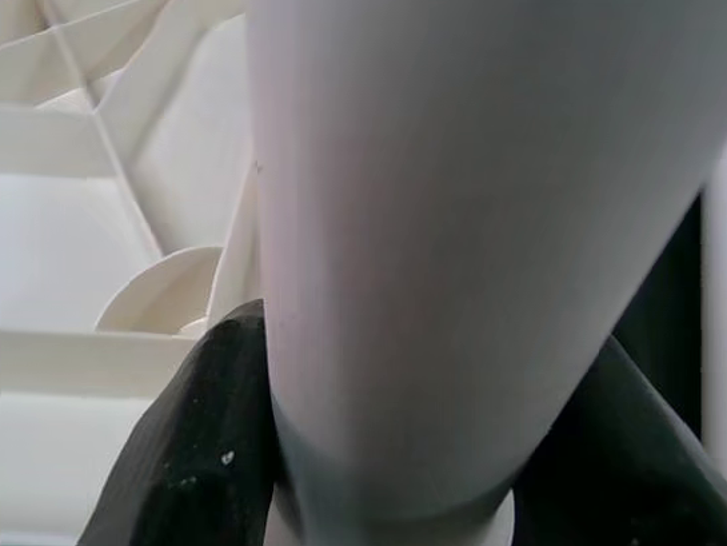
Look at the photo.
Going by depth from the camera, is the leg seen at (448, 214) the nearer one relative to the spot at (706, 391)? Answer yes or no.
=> yes
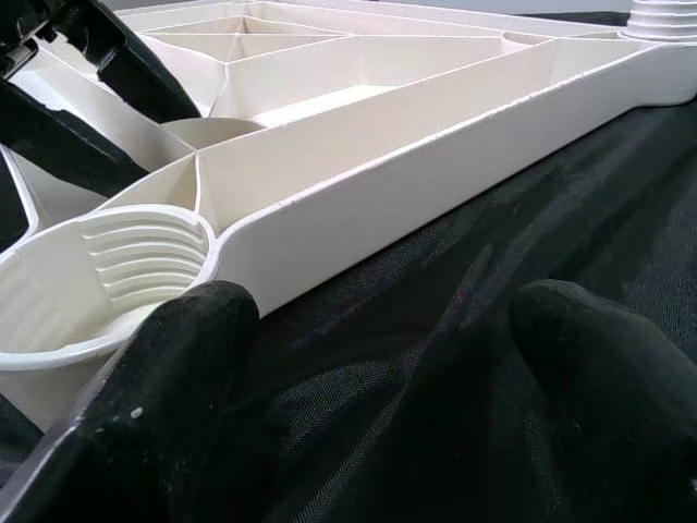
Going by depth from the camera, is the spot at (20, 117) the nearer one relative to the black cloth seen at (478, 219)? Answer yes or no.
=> yes
